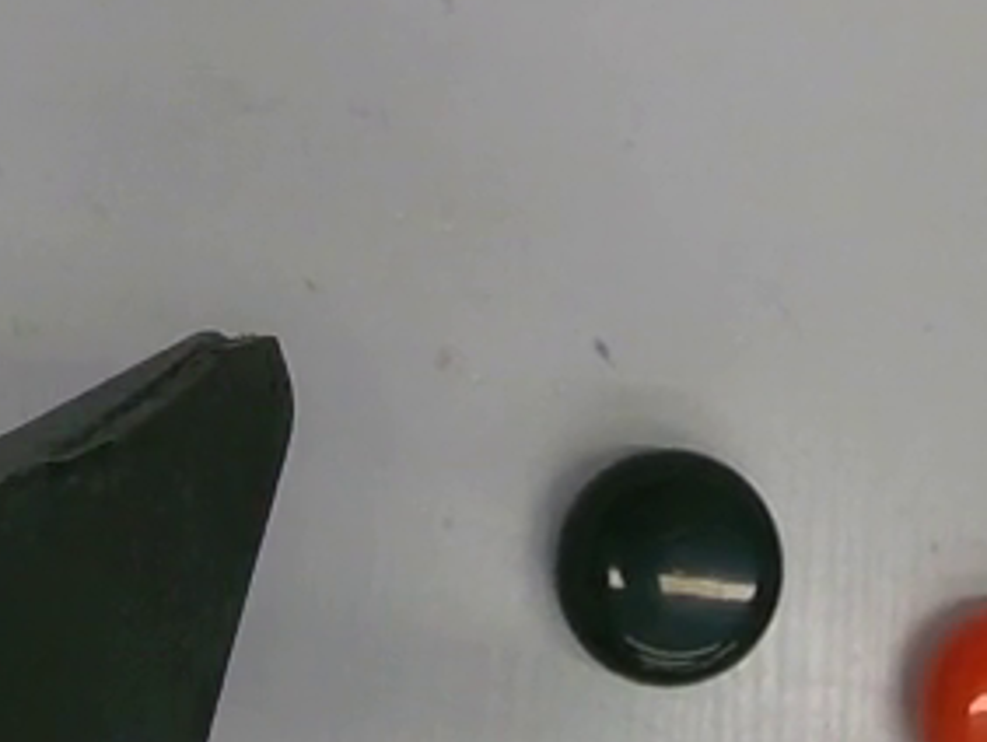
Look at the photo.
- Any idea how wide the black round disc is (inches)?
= 1.9
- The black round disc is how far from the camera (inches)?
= 11.2
